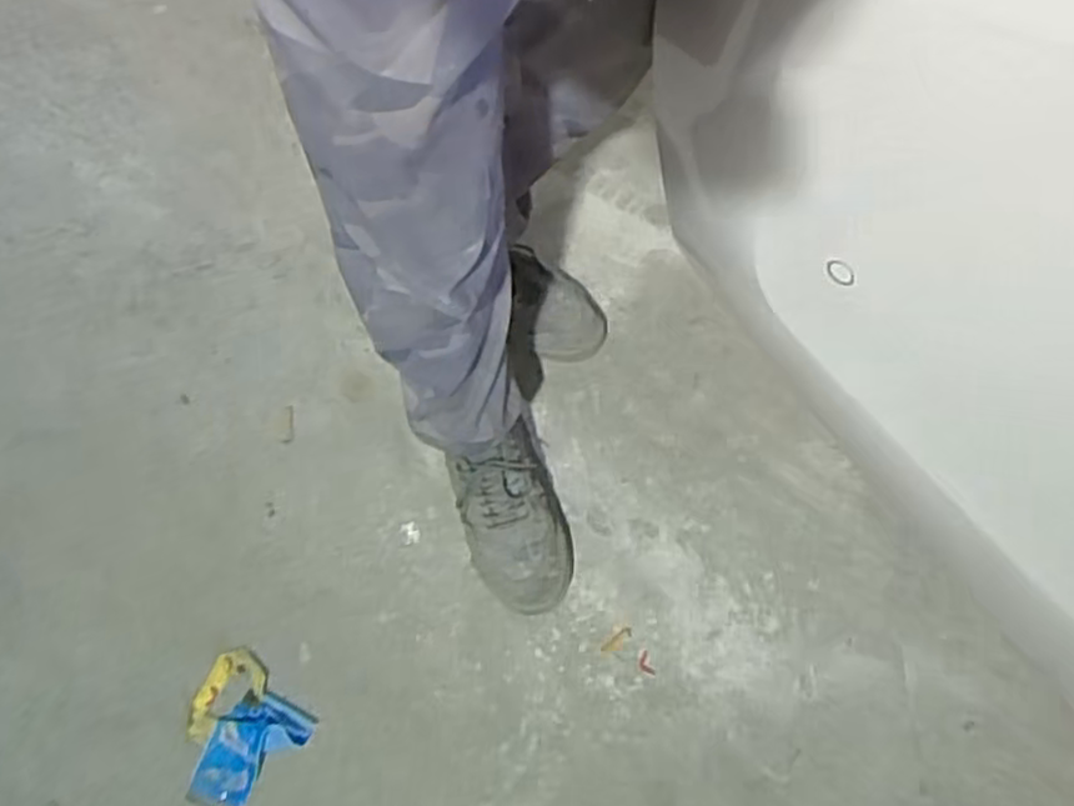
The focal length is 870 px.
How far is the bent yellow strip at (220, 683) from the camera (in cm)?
91.4
